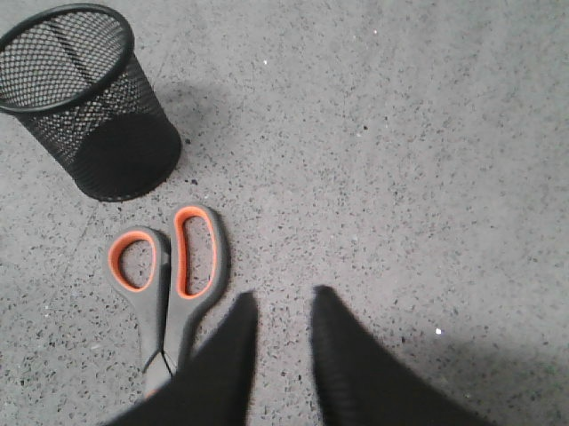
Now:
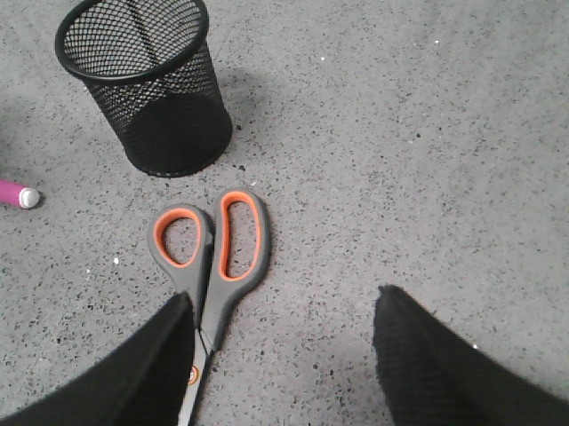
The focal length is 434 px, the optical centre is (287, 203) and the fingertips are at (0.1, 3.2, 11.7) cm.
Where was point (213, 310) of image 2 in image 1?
[174, 331]
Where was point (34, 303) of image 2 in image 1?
out of view
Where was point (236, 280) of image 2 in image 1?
[196, 297]
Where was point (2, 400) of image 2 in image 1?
out of view
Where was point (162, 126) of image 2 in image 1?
[104, 150]
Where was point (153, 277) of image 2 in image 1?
[113, 305]
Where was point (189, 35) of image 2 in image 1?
[120, 55]
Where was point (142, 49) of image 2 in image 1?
[77, 74]
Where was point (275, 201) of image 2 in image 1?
[230, 212]
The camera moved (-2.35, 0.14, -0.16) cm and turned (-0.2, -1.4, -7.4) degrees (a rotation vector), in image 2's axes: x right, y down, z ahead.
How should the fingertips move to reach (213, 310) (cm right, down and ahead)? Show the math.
Match in image 1: (174, 331)
Lens distortion: small
With the camera's turn undone = (174, 331) rotated by (0.2, 1.4, 7.4) degrees = (170, 314)
Parallax in x = 170 - 213 = -43 px
Pixels from centre = 170 - 287 = -117 px
Depth = (focal length × move right - pixels from centre × move ahead) / parallax = (434 × (-2.35) - (-117) × (-0.16)) / (-43) = (-1019.9 - 18.72) / (-43) = -1038.62 / (-43) = 24.2 cm
Right of the camera = (x - centre x) × depth / focal length = (213 - 287) × 24.2 / 434 = -4.1 cm
Down from the camera = (y - centre y) × depth / focal length = (310 - 203) × 24.2 / 434 = 6.0 cm
Offset = (right, down, depth) - fingertips = (-4.1, 6.0, 24.2) - (0.1, 3.2, 11.7) = (-4.2, 2.8, 12.5) cm
Between the fingers? no
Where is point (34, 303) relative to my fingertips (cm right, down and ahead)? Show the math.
Match in image 1: out of view, so can't triangulate
Depth by eye ≈ 27.2 cm
Right of the camera ≈ -15.7 cm
Down from the camera ≈ 6.2 cm
Offset = (right, down, depth) - fingertips = (-15.7, 6.2, 27.2) - (0.1, 3.2, 11.7) = (-15.8, 3.0, 15.5) cm
Between the fingers? no
